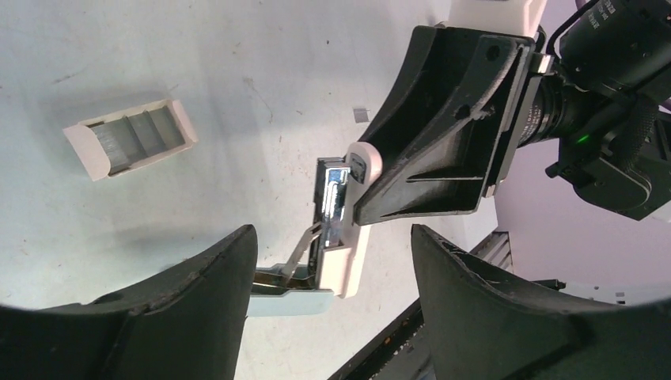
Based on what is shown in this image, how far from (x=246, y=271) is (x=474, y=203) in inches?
5.68

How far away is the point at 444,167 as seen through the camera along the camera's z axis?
200mm

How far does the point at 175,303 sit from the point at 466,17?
0.691 feet

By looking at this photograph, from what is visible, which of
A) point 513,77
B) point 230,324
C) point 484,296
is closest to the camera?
point 484,296

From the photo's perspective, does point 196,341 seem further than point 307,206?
No

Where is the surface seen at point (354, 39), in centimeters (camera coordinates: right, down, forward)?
(2.1, -17.6, 39.4)

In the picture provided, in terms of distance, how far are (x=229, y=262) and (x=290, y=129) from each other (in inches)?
8.22

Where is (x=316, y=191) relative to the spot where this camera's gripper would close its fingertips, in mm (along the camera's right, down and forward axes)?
(-10, -17, 42)

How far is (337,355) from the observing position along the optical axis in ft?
1.052

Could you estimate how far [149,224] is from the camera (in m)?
0.205

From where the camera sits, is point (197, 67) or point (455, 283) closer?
point (455, 283)

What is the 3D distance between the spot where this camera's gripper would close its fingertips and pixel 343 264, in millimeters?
65

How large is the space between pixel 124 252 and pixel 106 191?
0.036 m

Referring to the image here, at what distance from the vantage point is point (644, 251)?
2.103 feet

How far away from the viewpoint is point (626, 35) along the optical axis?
0.633 ft

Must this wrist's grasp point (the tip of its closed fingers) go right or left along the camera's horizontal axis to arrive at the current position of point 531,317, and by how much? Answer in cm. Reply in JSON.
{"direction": "right", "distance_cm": 3.5}

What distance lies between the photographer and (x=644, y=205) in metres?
0.246

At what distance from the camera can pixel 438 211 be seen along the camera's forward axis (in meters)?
0.203

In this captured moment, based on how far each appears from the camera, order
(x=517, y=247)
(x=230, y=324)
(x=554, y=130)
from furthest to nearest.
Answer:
(x=517, y=247) > (x=554, y=130) > (x=230, y=324)

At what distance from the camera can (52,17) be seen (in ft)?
0.587

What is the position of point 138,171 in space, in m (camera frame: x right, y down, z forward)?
(-0.120, -0.012, 0.203)

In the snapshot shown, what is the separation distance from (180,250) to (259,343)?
0.314 feet

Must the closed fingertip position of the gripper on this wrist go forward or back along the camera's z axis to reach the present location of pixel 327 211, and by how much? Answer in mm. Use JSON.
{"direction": "forward", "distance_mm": 43}

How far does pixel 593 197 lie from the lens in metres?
0.249

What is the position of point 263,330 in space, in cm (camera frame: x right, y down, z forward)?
(-5.6, 10.7, 26.1)

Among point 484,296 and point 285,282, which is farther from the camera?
point 285,282

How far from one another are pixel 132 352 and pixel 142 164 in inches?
6.48
